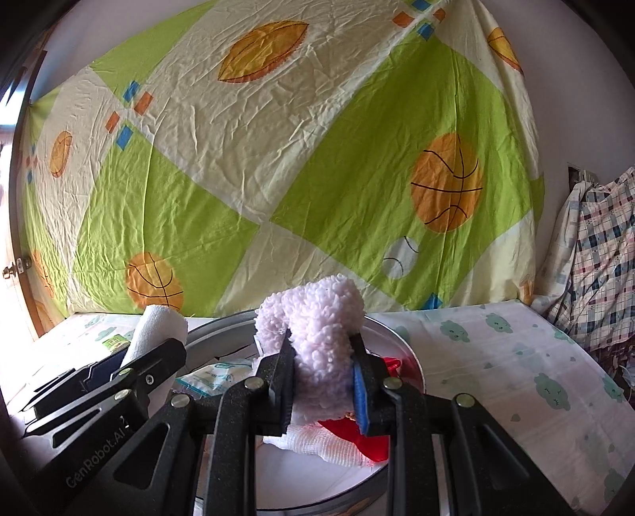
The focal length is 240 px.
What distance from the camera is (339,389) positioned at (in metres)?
0.09

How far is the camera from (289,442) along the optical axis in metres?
0.16

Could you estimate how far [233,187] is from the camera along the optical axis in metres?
0.33

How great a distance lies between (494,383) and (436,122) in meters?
0.38

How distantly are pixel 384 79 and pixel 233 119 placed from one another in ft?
0.76

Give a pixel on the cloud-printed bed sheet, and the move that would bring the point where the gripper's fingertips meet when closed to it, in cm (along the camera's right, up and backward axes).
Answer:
[496, 369], offset (22.1, -8.5, -10.1)

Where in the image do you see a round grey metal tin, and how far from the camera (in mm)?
(401, 345), 231 mm

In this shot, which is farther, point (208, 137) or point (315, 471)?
point (208, 137)

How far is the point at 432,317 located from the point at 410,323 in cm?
4.4

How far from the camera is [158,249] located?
35.9 cm

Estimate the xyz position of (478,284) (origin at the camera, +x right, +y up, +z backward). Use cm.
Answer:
(29.4, -2.2, -38.5)

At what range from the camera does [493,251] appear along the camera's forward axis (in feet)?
1.17

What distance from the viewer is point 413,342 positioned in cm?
32.2

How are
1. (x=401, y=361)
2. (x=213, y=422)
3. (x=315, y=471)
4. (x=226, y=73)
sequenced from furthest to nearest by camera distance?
(x=226, y=73), (x=401, y=361), (x=315, y=471), (x=213, y=422)

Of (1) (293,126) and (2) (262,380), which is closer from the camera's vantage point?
(2) (262,380)

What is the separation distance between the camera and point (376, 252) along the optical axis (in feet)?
1.25

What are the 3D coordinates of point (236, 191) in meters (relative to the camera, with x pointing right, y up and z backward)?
(-0.124, 0.121, -0.333)

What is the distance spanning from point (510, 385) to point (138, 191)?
0.62 metres

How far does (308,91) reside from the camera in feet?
0.93
